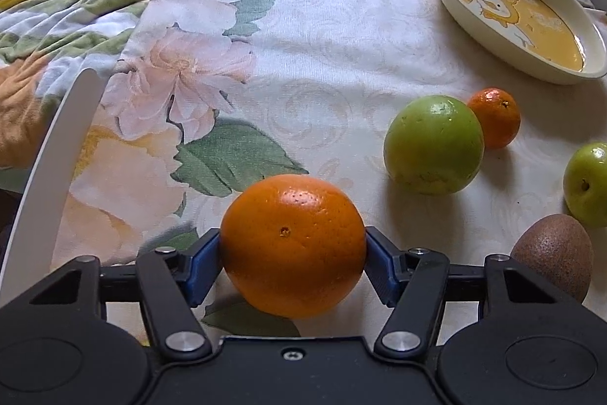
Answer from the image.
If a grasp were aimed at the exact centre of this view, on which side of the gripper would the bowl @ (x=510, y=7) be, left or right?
right
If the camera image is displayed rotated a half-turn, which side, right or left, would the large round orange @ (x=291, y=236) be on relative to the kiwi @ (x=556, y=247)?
right
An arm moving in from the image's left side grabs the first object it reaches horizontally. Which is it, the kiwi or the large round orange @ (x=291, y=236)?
the large round orange
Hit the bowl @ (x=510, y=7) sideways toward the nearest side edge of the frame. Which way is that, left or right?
right
